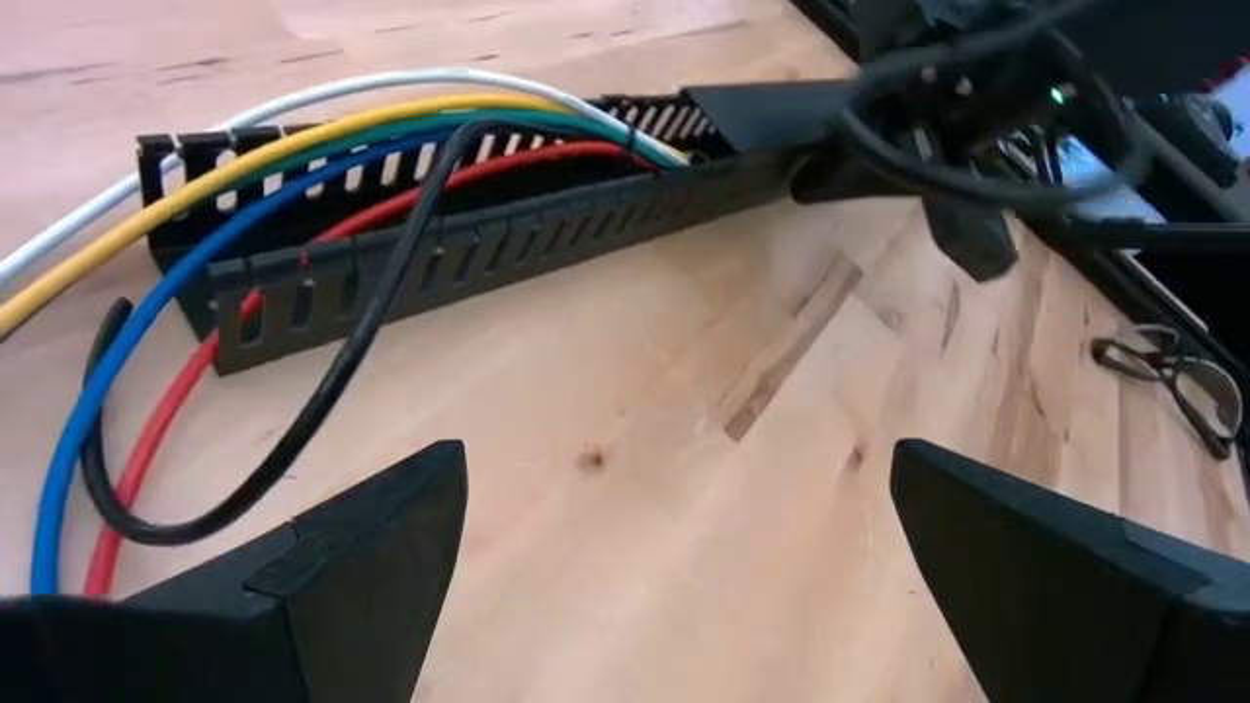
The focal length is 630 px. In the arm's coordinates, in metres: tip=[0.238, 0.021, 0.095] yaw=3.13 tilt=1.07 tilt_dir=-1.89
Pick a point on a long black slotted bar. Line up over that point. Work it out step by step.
Long black slotted bar: at (489, 223)
Going straight down, the gripper lands at: (490, 612)
Gap right in the picture ≈ -0.030 m
Gap up in the picture ≈ 0.108 m
Picture right, in the arm's axes = (cos(yaw), sin(yaw)) = (cos(3.13), sin(3.13)) = (-1.000, 0.012)
Picture up, in the arm's axes = (-sin(yaw), cos(yaw)) = (-0.012, -1.000)
Move = gap right * picture right + gap up * picture up = -0.030 * (-1.000, 0.012) + 0.108 * (-0.012, -1.000) = (0.029, -0.108) m
Target = tip + move = (0.238, 0.021) + (0.029, -0.108) = (0.267, -0.087) m
Distance to move = sqrt(0.029^2 + (-0.108)^2) = 0.112 m
Lined up to begin with (within 0.02 m)? 0.112 >= 0.02, so no
